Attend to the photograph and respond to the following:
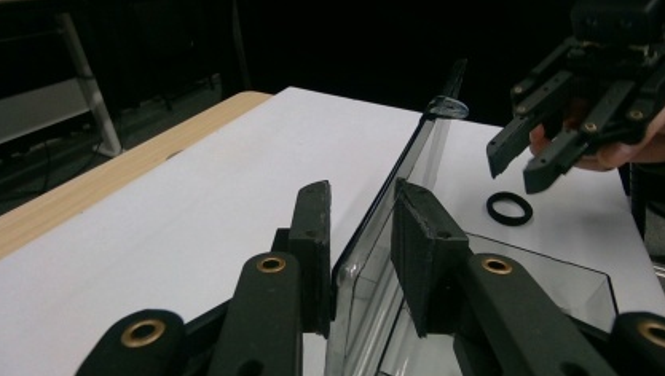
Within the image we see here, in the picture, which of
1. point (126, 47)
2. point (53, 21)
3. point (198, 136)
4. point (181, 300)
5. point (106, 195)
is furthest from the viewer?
point (126, 47)

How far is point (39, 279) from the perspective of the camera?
0.274 metres

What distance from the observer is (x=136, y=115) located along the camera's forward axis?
6.580 feet

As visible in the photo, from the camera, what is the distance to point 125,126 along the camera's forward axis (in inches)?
74.61

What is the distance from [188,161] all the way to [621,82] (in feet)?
1.352

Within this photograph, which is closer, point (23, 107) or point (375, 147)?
point (375, 147)

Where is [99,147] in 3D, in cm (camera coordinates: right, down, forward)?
(-111.7, -19.5, 164.7)

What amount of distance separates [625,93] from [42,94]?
1795 millimetres

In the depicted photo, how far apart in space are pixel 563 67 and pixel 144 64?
2.216 metres

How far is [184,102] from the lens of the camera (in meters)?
2.166

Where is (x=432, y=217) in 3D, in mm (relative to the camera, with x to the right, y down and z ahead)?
(24, 7, 83)

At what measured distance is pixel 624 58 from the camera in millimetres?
214

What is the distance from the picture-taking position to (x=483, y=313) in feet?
0.202

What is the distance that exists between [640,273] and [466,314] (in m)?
0.325

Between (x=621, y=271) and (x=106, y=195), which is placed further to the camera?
(x=106, y=195)

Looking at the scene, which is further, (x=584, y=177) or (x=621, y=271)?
(x=584, y=177)

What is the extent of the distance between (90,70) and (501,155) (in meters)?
1.689

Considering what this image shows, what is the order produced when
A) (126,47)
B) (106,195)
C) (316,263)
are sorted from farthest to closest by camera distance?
(126,47), (106,195), (316,263)

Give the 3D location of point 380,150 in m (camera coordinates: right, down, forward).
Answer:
(0.062, -0.049, 0.453)

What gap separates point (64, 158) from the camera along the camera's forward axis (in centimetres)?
161.8

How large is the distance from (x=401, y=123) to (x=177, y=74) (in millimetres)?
2063

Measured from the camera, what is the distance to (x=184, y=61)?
2.164 meters

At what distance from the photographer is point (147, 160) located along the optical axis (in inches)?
18.08
